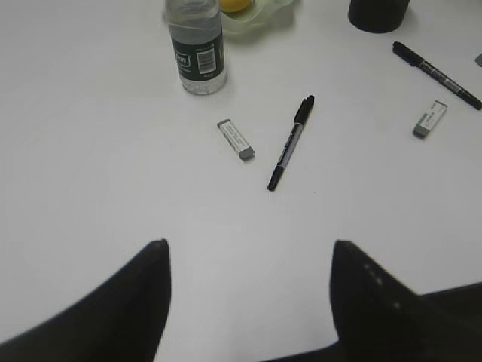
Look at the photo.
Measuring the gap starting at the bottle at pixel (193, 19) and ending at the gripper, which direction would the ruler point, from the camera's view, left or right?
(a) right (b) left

(a) right

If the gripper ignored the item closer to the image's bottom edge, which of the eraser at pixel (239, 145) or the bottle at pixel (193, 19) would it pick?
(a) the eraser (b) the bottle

(b) the bottle

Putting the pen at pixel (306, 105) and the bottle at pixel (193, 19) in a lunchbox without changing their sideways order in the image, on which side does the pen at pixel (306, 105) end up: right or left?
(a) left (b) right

(b) right

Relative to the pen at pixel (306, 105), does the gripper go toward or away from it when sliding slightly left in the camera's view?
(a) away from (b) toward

(a) away from

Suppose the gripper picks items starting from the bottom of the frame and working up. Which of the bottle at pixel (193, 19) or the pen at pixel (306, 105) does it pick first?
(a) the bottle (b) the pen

(b) the pen

